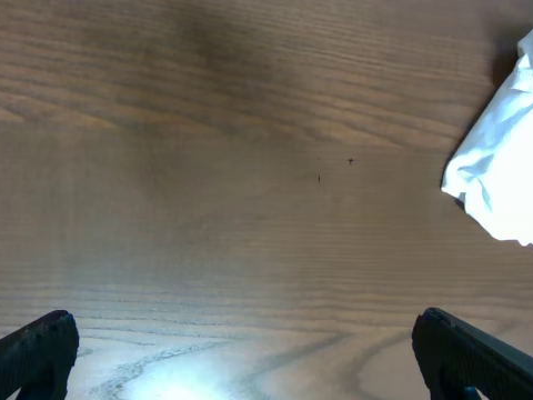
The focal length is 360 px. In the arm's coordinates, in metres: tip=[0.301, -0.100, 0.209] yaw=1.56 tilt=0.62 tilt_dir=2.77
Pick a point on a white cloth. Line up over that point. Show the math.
White cloth: pixel (522, 173)
Going straight down, the gripper lands at: (182, 271)
Offset right in the image: about 0.342 m
Offset up in the image: about 0.098 m
Image right, in the arm's axes = (cos(yaw), sin(yaw)) = (cos(1.56), sin(1.56)) = (0.011, 1.000)
Image up, in the arm's axes = (-sin(yaw), cos(yaw)) = (-1.000, 0.011)
Move = offset right * image right + offset up * image up = 0.342 * (0.011, 1.000) + 0.098 * (-1.000, 0.011) = (-0.094, 0.343) m
New position = tip + move = (0.301, -0.100) + (-0.094, 0.343) = (0.207, 0.243) m
Length of the move = sqrt((-0.094)^2 + 0.343^2) = 0.356 m
Lined up already (within 0.02 m)? 0.356 >= 0.02, so no
